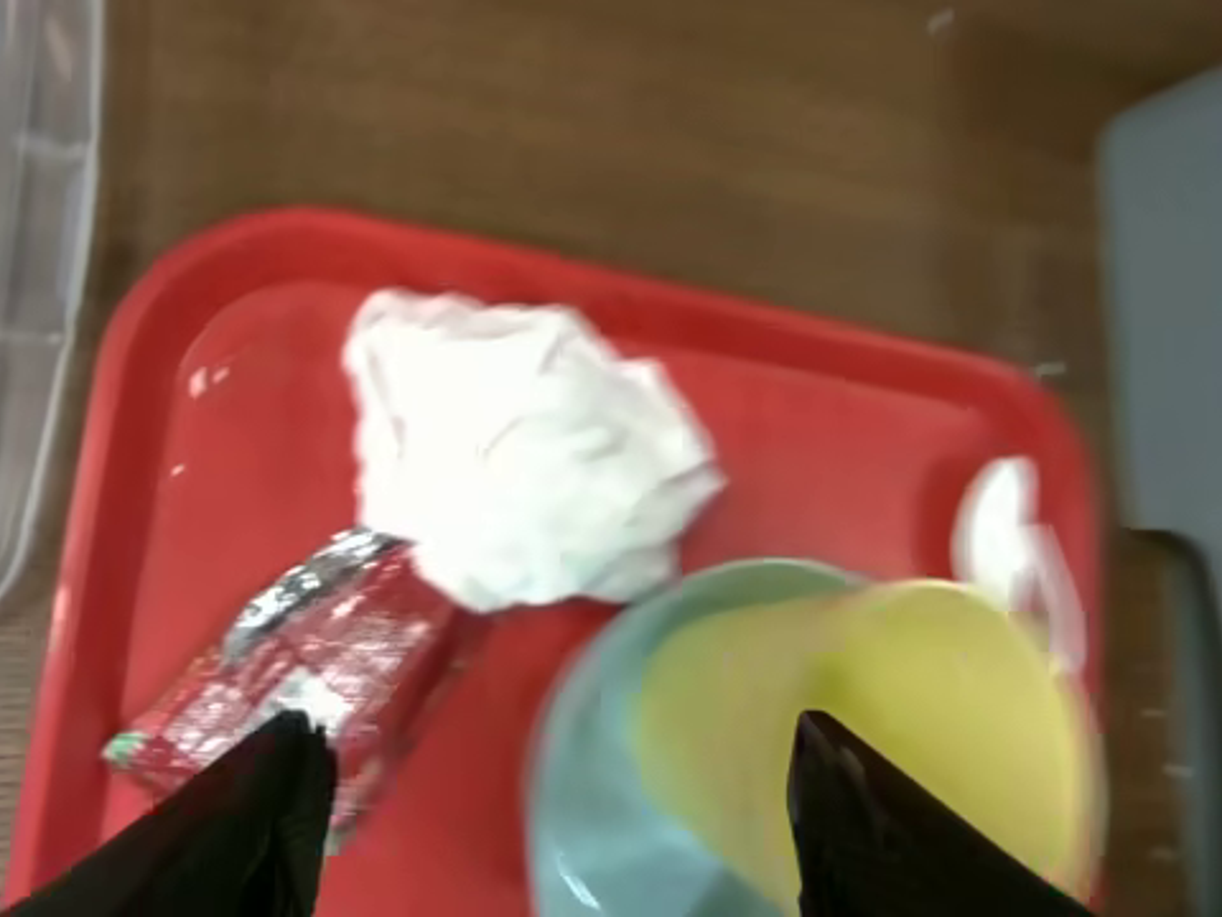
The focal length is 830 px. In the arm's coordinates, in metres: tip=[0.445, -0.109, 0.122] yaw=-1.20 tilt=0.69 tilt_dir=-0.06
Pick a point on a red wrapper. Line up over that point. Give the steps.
Red wrapper: pixel (294, 668)
Where the gripper would land: (405, 665)
Error right in the image: about -0.026 m
Error up in the image: about -0.002 m
Image right, in the arm's axes = (cos(yaw), sin(yaw)) = (cos(-1.20), sin(-1.20)) = (0.362, -0.932)
Image up, in the arm's axes = (-sin(yaw), cos(yaw)) = (0.932, 0.362)
Move = error right * image right + error up * image up = -0.026 * (0.362, -0.932) + (-0.002) * (0.932, 0.362) = (-0.011, 0.024) m
Target = tip + move = (0.445, -0.109) + (-0.011, 0.024) = (0.434, -0.085) m
Length of the move = sqrt((-0.011)^2 + 0.024^2) = 0.026 m
Lined up before the move (within 0.02 m)? 0.026 >= 0.02, so no
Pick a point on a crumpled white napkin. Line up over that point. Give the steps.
Crumpled white napkin: pixel (523, 454)
Where the gripper would land: (405, 665)
Error right in the image: about 0.023 m
Error up in the image: about 0.050 m
Image right, in the arm's axes = (cos(yaw), sin(yaw)) = (cos(-1.20), sin(-1.20)) = (0.362, -0.932)
Image up, in the arm's axes = (-sin(yaw), cos(yaw)) = (0.932, 0.362)
Move = error right * image right + error up * image up = 0.023 * (0.362, -0.932) + 0.050 * (0.932, 0.362) = (0.055, -0.003) m
Target = tip + move = (0.445, -0.109) + (0.055, -0.003) = (0.500, -0.112) m
Length of the move = sqrt(0.055^2 + (-0.003)^2) = 0.055 m
Lined up before the move (within 0.02 m)? 0.055 >= 0.02, so no
